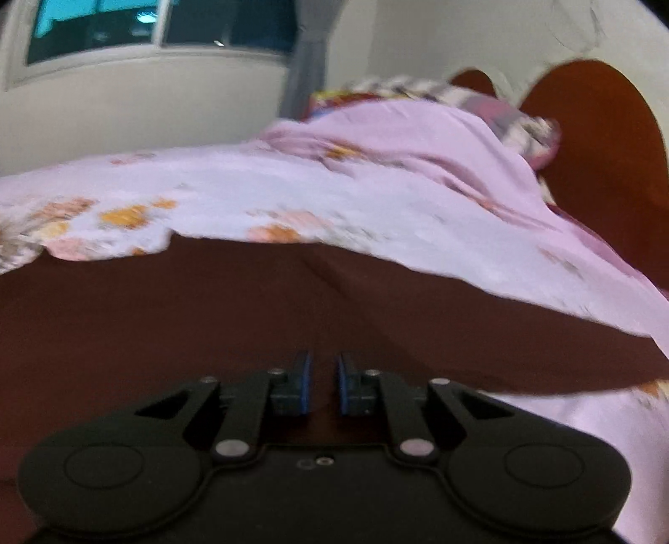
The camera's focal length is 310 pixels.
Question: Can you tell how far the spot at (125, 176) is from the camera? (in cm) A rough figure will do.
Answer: 47

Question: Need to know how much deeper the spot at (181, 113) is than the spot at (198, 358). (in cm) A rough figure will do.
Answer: 116

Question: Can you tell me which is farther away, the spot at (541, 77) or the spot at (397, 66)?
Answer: spot at (397, 66)

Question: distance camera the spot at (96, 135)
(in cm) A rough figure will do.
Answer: 110

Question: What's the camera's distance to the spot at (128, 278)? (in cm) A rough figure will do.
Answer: 21

